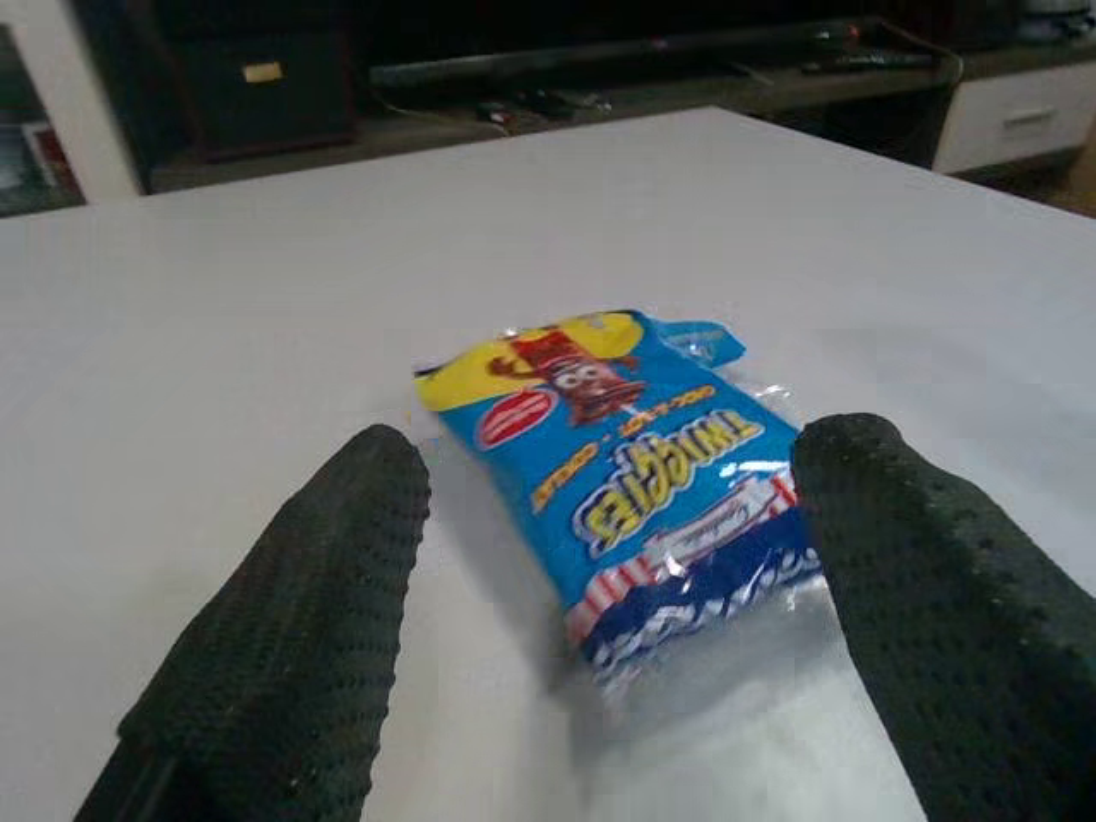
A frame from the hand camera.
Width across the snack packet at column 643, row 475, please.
9.0 cm.
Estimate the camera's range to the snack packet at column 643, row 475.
20.5 cm.
